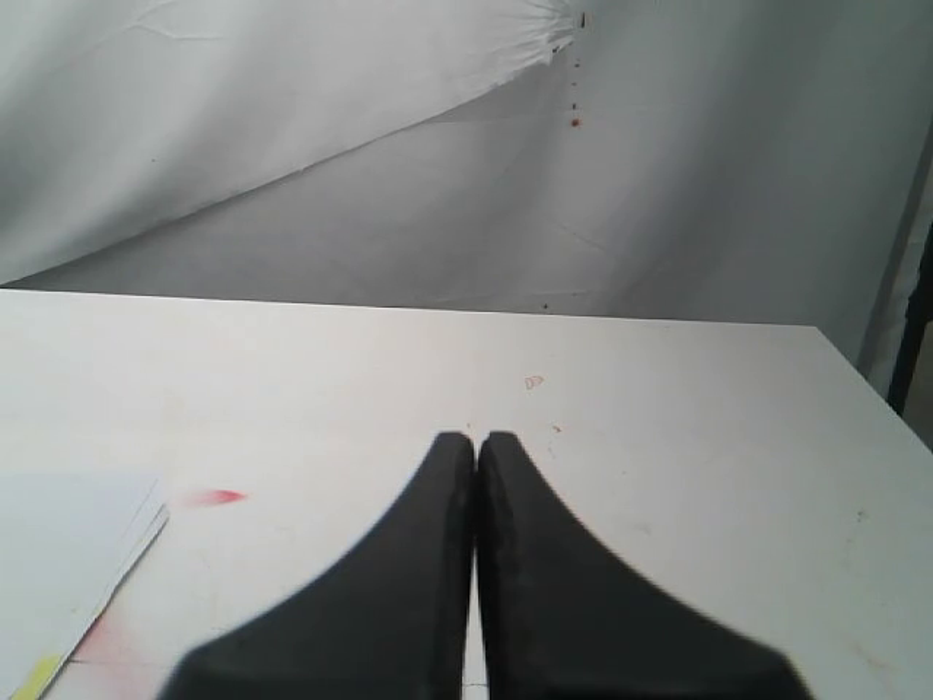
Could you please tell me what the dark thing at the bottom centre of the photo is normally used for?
It is a gripper, which is normally used for grasping and holding objects.
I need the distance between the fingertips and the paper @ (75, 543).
Approximately 13.8 inches
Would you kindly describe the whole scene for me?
A mostly bare white table with a few reddish marks stands in front of a wrinkled, greyish-white sheet. A flat, pale, paper-like item with a yellow patch lies at the lower left. Two dark gripper fingers reach in from the bottom of the view.
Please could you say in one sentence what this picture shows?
The picture shows a pair of dark gripper fingers over a nearly empty white table, with a pale sheet hanging behind it.
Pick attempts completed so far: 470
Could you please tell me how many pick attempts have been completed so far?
So far, 470 pick attempts have been completed.
